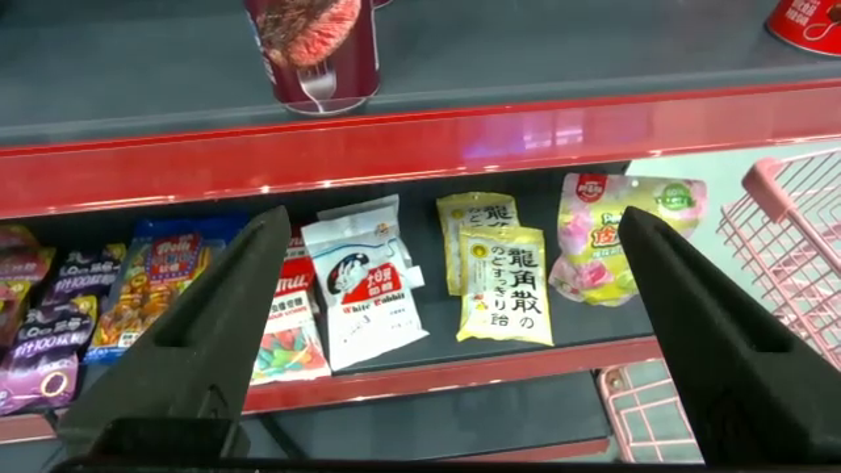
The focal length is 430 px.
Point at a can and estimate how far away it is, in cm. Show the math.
Pixel: (313, 33)
Opposite edges: (264, 60), (375, 49)
Size in the image = √((375 - 264)² + (60 - 49)²) = 112 px
Real size ≈ 6.0 cm
Distance from the camera = focal length × real size / size in the image = 430 × 6.0 / 112 = 23.0 cm
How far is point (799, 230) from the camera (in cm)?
47.8
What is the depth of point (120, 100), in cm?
26.8
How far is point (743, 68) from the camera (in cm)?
27.7
